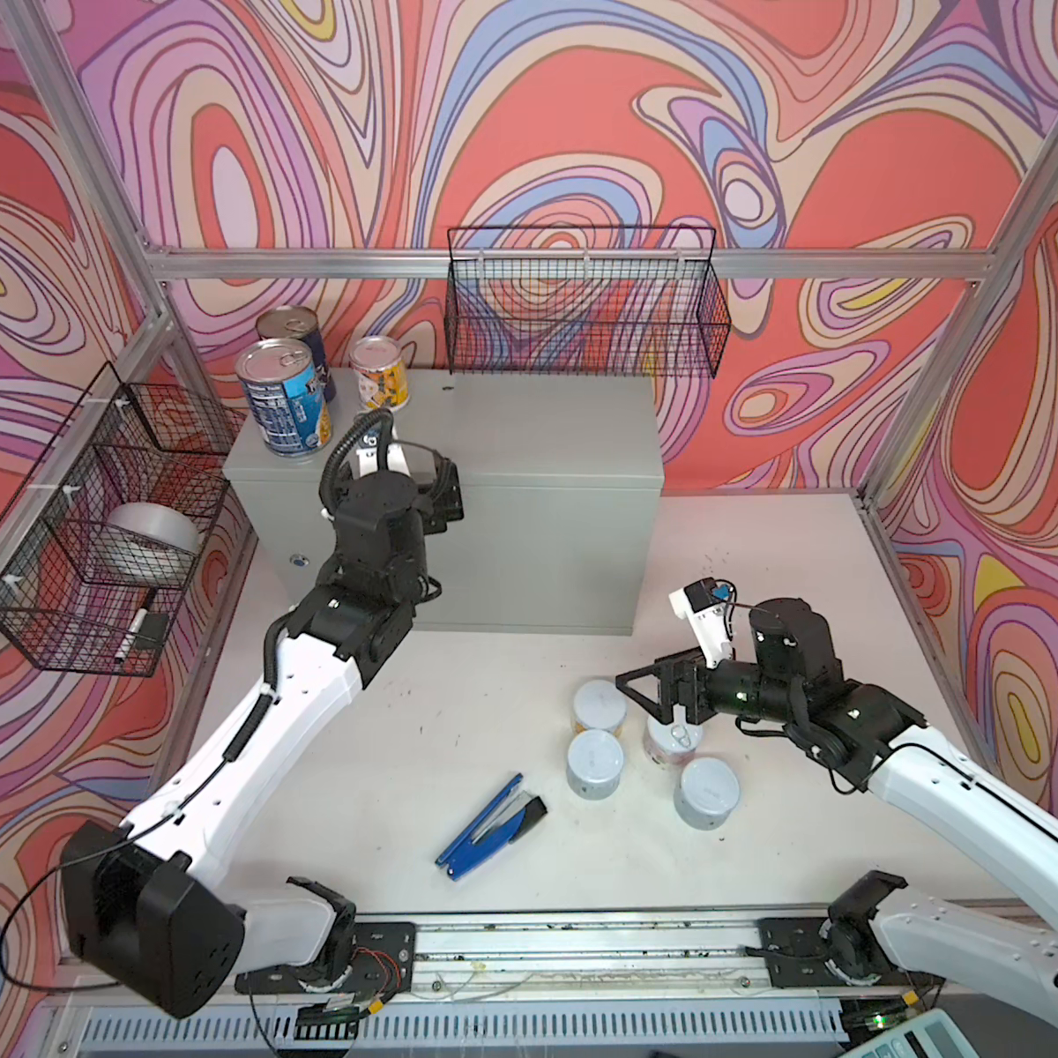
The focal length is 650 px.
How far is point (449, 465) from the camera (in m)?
0.691
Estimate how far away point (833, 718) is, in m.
0.568
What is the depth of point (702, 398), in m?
1.140
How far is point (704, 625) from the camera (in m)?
0.698
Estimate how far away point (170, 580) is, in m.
0.763
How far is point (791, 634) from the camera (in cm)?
58.0
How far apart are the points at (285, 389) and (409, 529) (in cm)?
28.9
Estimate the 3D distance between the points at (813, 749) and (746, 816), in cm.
33.6
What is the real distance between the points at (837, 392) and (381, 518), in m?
0.939
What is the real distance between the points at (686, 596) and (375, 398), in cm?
46.2
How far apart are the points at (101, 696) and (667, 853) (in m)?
0.760
